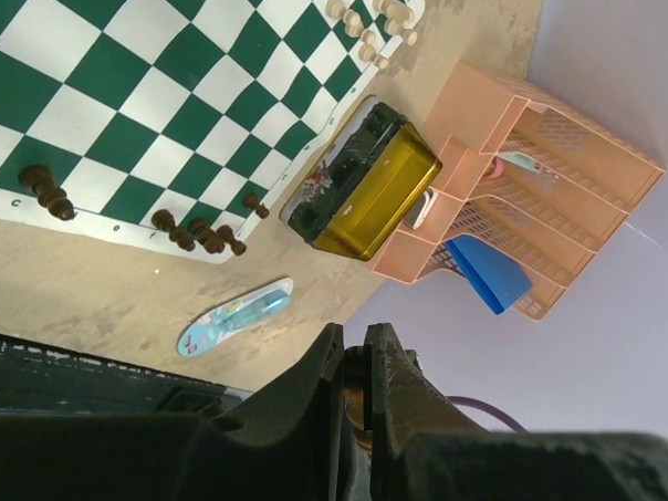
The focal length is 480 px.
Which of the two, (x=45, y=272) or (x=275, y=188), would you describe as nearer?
(x=45, y=272)

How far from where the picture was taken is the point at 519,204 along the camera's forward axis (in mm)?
790

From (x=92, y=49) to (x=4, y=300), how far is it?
7.53 inches

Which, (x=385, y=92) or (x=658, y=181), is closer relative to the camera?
(x=385, y=92)

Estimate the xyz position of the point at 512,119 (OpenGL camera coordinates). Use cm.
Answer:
(24.0, 17.5, -61.3)

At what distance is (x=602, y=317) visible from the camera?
865mm

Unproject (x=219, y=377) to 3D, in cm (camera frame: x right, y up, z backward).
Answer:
(-16.0, -18.1, -69.7)

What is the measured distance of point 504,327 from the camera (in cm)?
90.4

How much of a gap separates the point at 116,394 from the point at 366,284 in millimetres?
474

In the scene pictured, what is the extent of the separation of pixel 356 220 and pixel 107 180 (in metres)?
0.363

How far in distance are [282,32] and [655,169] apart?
0.658m

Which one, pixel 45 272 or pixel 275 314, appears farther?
pixel 275 314

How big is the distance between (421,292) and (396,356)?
87.4cm

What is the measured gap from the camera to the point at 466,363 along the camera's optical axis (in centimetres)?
89.9

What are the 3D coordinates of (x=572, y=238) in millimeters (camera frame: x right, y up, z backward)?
(407, 21, -769)

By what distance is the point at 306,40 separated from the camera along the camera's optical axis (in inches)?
15.37

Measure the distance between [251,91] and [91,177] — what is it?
13.2cm

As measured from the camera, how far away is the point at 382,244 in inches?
28.13

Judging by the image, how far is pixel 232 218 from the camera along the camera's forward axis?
1.563 feet

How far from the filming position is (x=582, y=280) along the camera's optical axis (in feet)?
2.948

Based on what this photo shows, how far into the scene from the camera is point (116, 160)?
1.129 feet

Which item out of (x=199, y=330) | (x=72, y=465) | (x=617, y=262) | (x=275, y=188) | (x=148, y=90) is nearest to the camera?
(x=72, y=465)

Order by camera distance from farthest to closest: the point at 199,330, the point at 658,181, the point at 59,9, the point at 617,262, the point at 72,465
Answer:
the point at 617,262, the point at 658,181, the point at 199,330, the point at 59,9, the point at 72,465
